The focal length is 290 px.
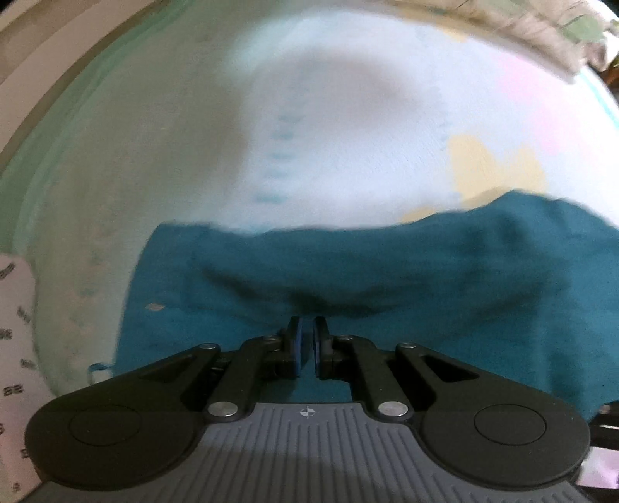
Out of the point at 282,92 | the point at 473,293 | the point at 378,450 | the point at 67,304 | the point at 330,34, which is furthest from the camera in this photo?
the point at 330,34

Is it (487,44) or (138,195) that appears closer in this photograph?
(138,195)

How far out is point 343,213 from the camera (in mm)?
214

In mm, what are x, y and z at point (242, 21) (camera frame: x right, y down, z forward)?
(-110, -387, 345)

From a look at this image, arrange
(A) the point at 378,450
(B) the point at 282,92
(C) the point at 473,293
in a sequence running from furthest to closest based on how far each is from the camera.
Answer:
1. (B) the point at 282,92
2. (C) the point at 473,293
3. (A) the point at 378,450

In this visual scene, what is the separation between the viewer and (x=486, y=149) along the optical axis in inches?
9.71

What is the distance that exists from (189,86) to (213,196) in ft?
0.573

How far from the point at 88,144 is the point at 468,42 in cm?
61.1

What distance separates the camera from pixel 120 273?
0.635 ft

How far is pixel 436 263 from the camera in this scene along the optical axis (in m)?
0.147

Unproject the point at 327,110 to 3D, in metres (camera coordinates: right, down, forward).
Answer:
(0.017, -0.144, 0.256)

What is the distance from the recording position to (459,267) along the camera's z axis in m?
0.148

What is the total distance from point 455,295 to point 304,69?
11.43 inches

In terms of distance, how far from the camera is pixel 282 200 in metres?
0.218

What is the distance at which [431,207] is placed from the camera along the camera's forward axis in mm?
218

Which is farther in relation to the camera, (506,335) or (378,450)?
(506,335)

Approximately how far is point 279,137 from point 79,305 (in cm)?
22.9

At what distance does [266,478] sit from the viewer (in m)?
0.038

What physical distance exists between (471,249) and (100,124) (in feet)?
1.307

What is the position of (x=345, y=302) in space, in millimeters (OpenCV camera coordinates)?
(18, 23, 148)

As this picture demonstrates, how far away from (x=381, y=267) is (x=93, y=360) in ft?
0.722

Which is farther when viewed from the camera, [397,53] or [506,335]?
[397,53]

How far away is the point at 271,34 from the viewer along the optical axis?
0.323 meters
